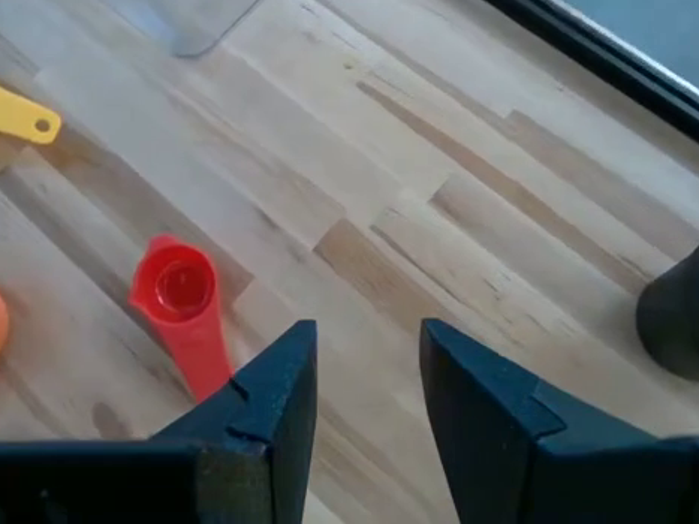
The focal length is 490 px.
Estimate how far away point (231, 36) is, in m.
0.436
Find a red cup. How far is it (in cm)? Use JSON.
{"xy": [174, 294], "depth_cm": 37.5}
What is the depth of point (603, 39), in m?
0.407
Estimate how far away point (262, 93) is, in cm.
42.1
